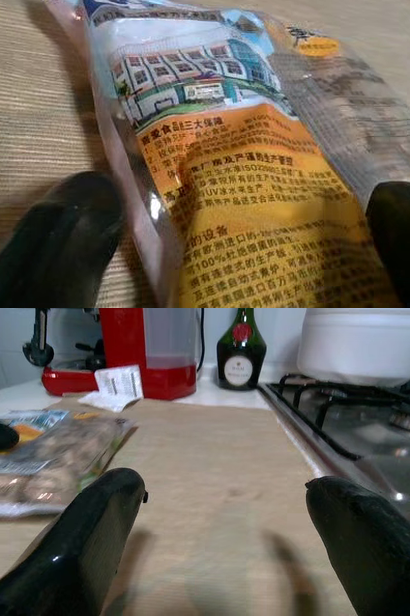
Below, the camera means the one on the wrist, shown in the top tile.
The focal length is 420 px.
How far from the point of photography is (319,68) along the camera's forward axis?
0.173 metres

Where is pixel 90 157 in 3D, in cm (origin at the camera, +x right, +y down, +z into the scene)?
(-3.1, 0.1, 11.3)

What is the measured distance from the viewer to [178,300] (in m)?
0.077

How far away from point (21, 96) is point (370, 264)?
10.0cm

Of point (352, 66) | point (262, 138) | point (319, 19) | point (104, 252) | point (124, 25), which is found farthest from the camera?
point (319, 19)

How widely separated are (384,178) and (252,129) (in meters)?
0.055

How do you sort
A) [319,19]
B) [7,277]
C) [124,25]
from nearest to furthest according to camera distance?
[7,277], [124,25], [319,19]

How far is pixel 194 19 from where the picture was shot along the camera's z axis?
138mm

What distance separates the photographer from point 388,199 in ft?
0.301

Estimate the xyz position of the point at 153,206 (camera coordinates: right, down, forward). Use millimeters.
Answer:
(-11, 12, 94)

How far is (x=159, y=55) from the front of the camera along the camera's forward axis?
0.395 feet

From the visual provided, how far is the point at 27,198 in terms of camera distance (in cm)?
10.1

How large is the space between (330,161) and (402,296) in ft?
0.168

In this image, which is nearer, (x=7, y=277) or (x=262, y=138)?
(x=7, y=277)

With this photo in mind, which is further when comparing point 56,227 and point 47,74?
point 47,74

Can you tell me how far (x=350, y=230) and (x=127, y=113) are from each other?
0.201ft

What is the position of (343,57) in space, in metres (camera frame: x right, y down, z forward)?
(0.063, -0.044, 0.189)

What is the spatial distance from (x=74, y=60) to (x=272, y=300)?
0.316 ft

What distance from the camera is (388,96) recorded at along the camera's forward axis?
0.610 feet

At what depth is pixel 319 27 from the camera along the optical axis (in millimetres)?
224

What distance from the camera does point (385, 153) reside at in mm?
142

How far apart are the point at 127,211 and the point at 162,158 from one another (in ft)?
0.049

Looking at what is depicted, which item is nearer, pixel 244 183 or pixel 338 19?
pixel 244 183
